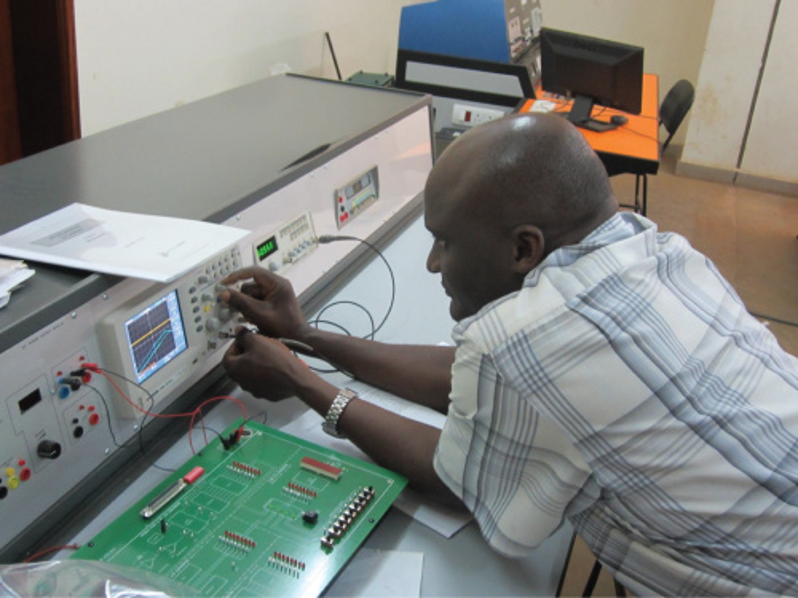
I'm trying to figure out if the wristwatch or the computer monitor is closer to the camera. Which? Answer: wristwatch
I'm trying to figure out if the surface at (747,43) or the surface at (568,169) is closer to the camera. Which? Answer: surface at (568,169)
I'm trying to figure out if the surface at (272,27) or the surface at (695,512) is closer to the camera. Which? Answer: surface at (695,512)
Now find how far the wristwatch near (337,413) is from the computer monitor near (591,74). Measure in metres. Number only. Answer: 2.12
Calculate the distance from the surface at (272,27) to the surface at (568,169). Measure in metres. Number only. Answer: 2.40
